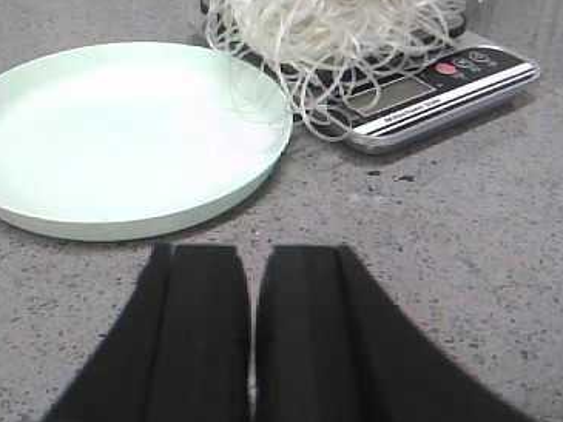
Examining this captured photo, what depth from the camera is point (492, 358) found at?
307mm

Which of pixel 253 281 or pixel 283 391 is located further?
pixel 253 281

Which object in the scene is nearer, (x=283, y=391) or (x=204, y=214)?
(x=283, y=391)

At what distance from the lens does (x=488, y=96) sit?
17.30 inches

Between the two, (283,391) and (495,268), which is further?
(495,268)

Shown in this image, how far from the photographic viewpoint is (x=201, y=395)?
8.4 cm

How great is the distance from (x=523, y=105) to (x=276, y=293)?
0.394 m

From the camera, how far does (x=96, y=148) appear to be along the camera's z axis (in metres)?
0.412

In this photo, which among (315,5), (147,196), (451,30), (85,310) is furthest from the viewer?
(451,30)

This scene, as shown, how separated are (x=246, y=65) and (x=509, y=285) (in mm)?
203

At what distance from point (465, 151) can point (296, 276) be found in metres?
0.331

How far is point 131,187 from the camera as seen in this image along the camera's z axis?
38.5cm

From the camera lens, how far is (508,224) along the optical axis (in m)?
0.372

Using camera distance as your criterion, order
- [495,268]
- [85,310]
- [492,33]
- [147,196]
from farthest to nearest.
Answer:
[492,33], [147,196], [495,268], [85,310]

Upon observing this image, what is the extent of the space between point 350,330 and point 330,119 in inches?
12.52

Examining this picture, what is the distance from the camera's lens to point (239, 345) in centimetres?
9.3

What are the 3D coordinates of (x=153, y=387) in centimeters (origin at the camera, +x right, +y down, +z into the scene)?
(-1.4, 1.9, 8.4)

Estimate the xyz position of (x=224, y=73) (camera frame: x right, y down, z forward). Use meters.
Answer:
(-0.035, -0.085, 0.458)

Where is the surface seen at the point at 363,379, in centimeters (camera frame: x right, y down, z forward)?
(0.9, 1.8, 8.7)

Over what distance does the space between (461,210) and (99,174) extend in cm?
18.6

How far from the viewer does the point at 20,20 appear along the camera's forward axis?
0.560 metres

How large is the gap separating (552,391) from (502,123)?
19.3 centimetres

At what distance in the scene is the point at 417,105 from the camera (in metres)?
0.421
